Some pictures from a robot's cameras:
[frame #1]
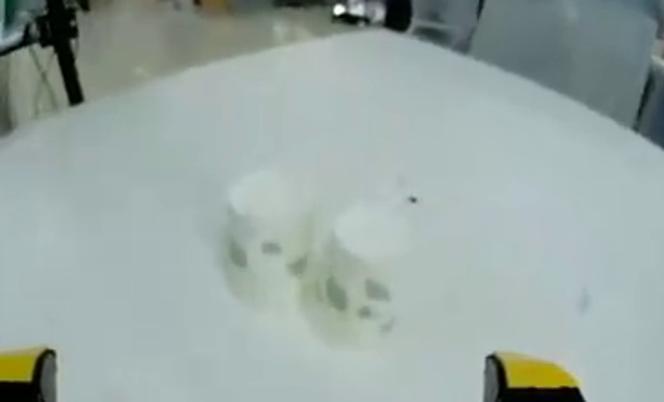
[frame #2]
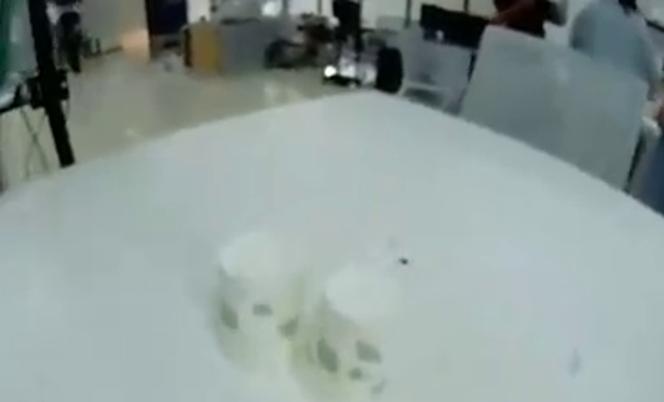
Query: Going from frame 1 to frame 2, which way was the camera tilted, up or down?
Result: Up
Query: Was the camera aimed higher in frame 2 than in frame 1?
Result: Yes
